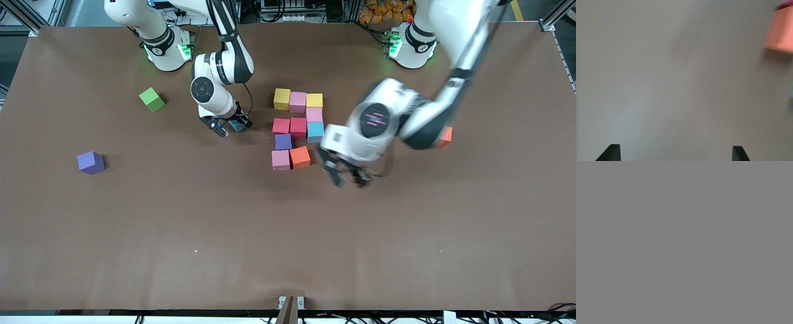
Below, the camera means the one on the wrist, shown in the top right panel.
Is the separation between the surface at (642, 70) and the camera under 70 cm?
Yes
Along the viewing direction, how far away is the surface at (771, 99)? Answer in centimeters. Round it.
36 cm from the camera.
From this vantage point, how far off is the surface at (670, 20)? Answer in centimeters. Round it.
Around 33 cm.
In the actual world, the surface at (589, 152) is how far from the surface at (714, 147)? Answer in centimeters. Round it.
That's roughly 25 cm.
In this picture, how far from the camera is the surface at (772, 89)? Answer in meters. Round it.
The depth is 0.36 m.
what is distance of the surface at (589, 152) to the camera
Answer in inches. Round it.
I'd say 15 in.
